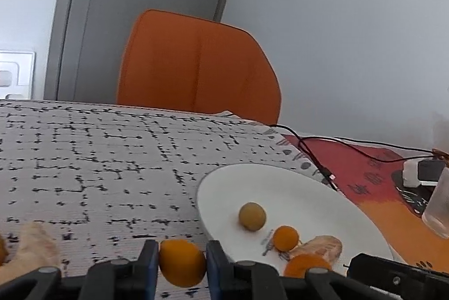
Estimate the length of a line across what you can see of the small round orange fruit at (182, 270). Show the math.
Physical span: about 2.0 cm
Edges: (182, 239), (182, 287)
Span in the image = 287 - 239 = 48 px
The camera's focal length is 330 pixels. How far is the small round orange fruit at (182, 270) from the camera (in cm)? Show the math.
Depth = focal length * physical span / span in the image = 330 * 2.0 / 48 = 13.8 cm
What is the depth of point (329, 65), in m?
1.059
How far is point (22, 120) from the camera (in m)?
0.400
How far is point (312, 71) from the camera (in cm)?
114.0
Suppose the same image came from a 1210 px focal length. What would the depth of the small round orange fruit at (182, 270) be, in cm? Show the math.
Depth = focal length * physical span / span in the image = 1210 * 2.0 / 48 = 50.4 cm
